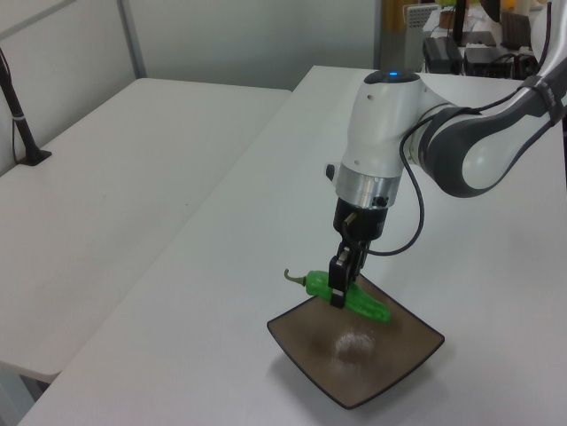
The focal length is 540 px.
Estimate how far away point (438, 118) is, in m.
0.703
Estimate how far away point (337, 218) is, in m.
0.784
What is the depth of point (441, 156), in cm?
66.1
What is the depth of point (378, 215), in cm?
76.0
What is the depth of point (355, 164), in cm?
73.0
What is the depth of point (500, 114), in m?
0.661
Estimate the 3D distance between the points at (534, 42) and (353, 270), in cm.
40.1
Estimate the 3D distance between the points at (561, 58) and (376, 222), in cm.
30.9
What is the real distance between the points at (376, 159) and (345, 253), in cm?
14.8
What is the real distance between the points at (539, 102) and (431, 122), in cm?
13.0
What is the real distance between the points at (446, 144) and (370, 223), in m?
0.163
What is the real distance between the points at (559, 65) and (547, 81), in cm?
2.8
